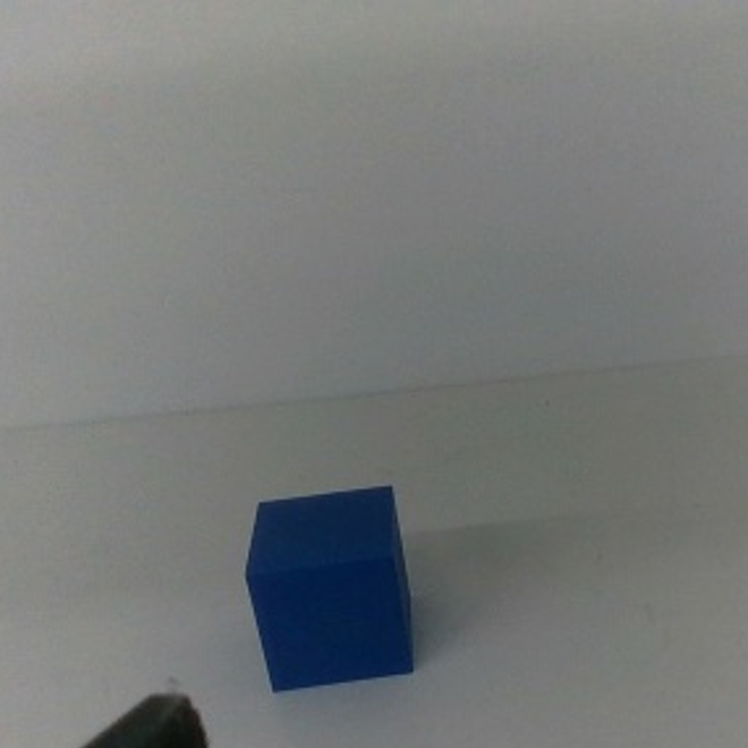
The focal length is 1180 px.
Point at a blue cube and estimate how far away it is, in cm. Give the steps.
Pixel: (330, 589)
Opposite edges: (315, 494), (341, 681)
Span in the image = sqrt((341 - 315)^2 + (681 - 494)^2) = 189 px
Real span ≈ 6.8 cm
Depth = focal length * real span / span in the image = 1180 * 6.8 / 189 = 42.5 cm
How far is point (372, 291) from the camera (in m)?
0.612
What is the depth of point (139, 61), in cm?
55.4
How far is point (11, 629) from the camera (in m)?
0.469
